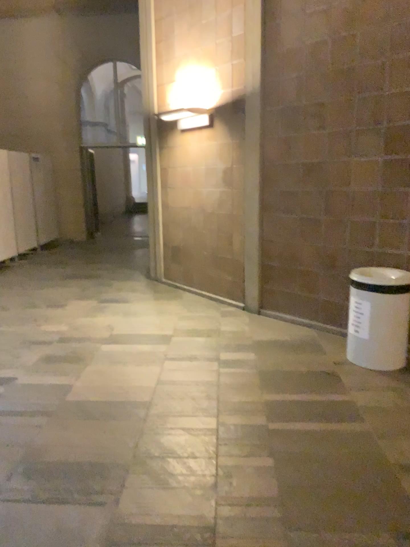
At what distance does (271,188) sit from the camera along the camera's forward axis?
14.9 feet

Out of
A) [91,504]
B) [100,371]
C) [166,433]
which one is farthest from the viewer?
[100,371]

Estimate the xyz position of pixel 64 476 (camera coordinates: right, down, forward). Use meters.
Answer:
(-0.70, 1.05, 2.29)

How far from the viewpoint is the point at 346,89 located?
384 centimetres

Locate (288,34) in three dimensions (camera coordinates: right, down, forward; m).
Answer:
(0.77, -2.12, 4.16)

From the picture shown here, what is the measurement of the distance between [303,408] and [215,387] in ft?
2.08

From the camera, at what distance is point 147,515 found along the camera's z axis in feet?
6.69

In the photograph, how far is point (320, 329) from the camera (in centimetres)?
436

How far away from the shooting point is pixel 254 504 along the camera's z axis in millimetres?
2102

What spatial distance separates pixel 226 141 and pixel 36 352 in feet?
9.40

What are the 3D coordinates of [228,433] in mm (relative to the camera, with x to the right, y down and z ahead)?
(142, 968, 2664)

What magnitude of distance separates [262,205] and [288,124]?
0.82 meters

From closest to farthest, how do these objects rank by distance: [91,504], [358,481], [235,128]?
1. [91,504]
2. [358,481]
3. [235,128]

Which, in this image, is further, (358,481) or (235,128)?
(235,128)

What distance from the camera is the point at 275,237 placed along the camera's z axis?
4.61 m

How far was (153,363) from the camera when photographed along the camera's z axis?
3.66 m

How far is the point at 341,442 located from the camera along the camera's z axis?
2572mm

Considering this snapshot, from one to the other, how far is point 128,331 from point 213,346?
0.90 meters

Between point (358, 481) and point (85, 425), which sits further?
point (85, 425)

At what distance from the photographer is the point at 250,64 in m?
4.50

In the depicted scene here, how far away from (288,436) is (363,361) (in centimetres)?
121

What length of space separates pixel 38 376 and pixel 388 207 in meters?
3.07

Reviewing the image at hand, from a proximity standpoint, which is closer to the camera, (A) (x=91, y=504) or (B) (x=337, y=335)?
(A) (x=91, y=504)
